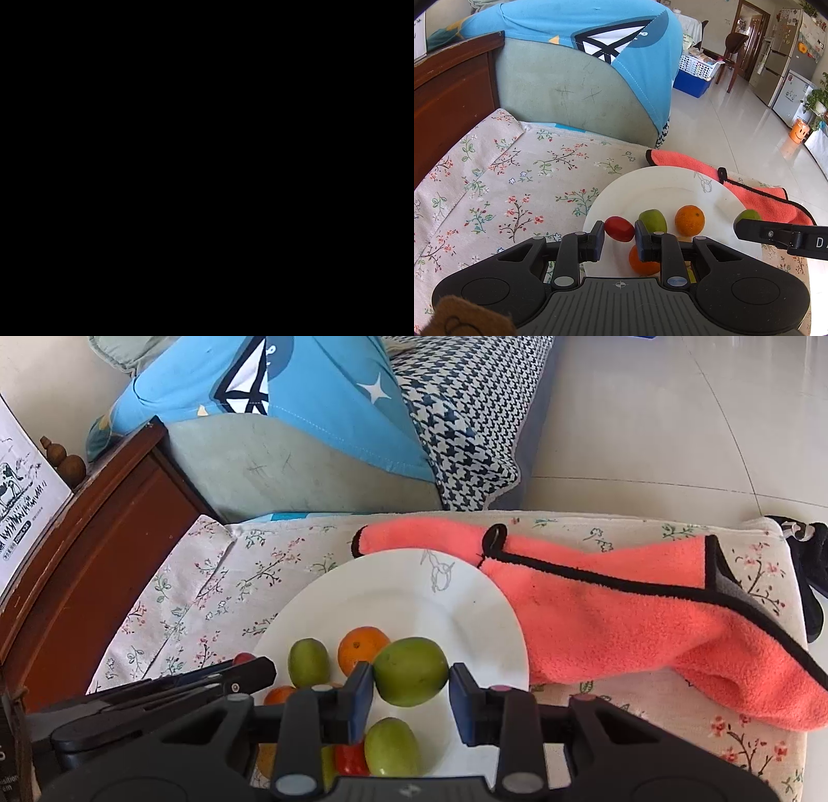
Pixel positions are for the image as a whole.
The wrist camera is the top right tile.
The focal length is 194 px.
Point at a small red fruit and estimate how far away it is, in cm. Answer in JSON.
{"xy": [618, 228], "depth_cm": 14.2}
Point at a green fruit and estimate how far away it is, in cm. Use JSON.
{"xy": [653, 220], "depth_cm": 18.3}
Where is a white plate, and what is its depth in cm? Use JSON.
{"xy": [659, 185], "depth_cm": 24.1}
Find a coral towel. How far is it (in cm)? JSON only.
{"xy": [763, 199], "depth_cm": 22.1}
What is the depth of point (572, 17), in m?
0.199
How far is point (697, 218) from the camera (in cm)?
18.8
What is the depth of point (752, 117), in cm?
157.2
